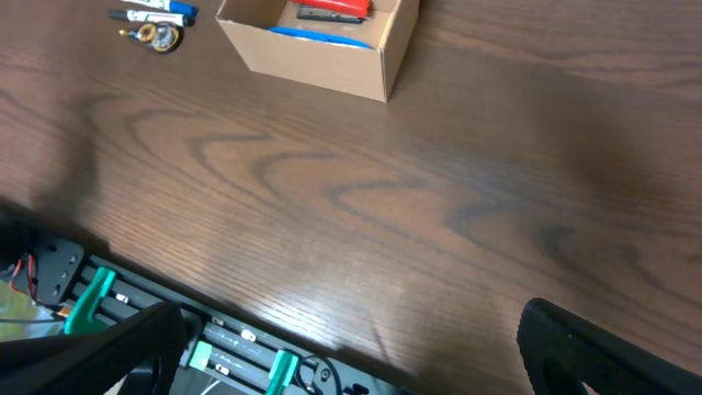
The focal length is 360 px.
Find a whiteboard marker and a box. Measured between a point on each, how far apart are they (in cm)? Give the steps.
Whiteboard marker: at (133, 15), depth ≈ 51.7 cm
Box: at (352, 70), depth ≈ 38.9 cm
Gap across the image ≈ 34.4 cm
Depth gap = 51.7 − 38.9 = 12.8 cm
Total distance = √(gap across the image² + depth gap²) = √(34.4² + 12.8²) = 36.7 cm
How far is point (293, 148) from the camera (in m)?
0.435
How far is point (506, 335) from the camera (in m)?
0.346
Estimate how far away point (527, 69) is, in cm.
42.0
